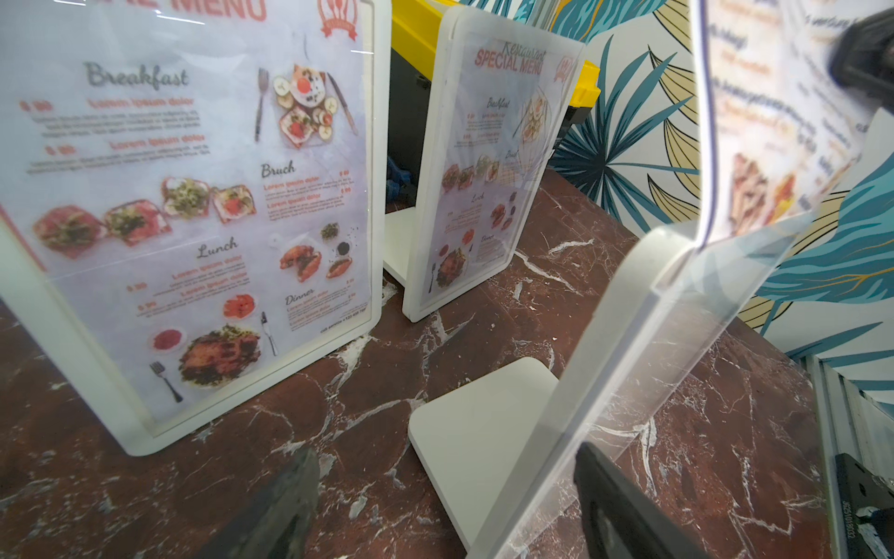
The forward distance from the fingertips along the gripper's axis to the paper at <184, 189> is 7 centimetres.
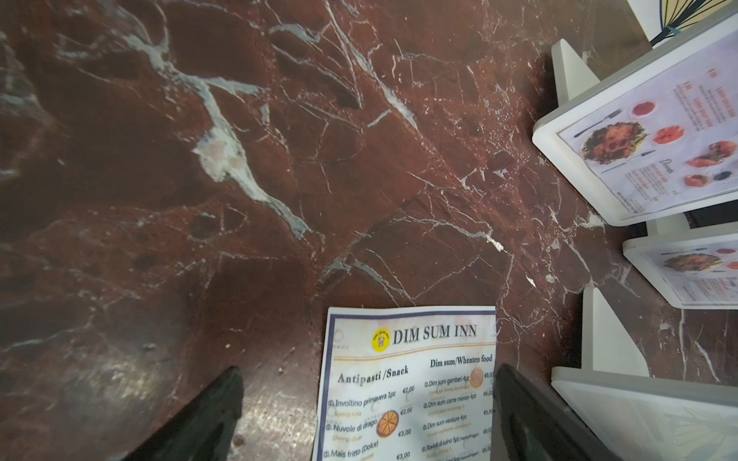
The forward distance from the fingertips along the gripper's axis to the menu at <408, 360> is 5 centimetres.
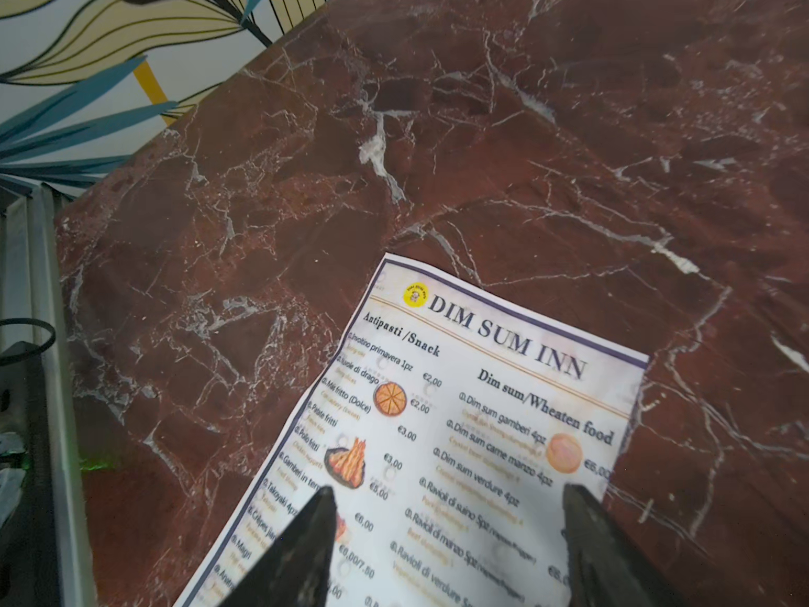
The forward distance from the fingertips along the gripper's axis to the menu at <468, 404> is 6 centimetres.
